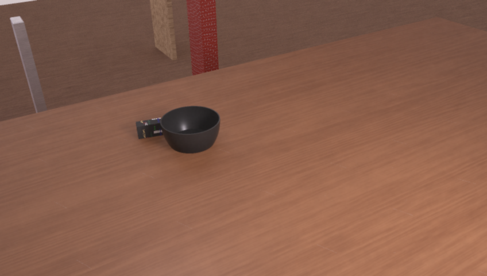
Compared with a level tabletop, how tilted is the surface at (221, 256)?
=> 0°
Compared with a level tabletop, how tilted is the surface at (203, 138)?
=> 83°
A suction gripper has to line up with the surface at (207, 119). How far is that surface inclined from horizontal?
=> 76°
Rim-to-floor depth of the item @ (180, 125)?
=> 5.4 cm
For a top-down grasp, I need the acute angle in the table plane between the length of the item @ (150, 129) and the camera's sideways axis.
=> 17°
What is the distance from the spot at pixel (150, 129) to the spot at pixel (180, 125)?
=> 7.3 cm
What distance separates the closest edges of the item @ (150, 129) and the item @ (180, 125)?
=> 1.1 cm
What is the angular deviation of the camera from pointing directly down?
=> 59°
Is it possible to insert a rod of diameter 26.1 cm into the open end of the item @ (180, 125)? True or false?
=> false
